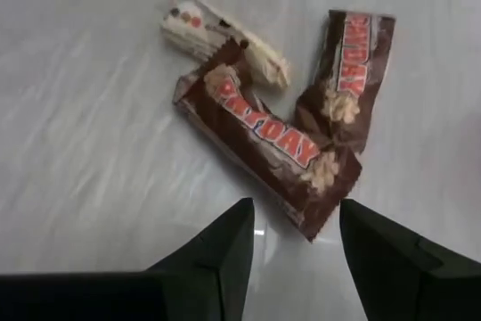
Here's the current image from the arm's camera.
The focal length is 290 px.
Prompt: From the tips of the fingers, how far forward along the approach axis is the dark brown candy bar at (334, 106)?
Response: About 46 millimeters, forward only.

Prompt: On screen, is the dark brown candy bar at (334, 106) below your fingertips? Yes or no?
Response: No.

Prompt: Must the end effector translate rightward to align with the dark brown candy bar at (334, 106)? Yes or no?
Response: Yes.

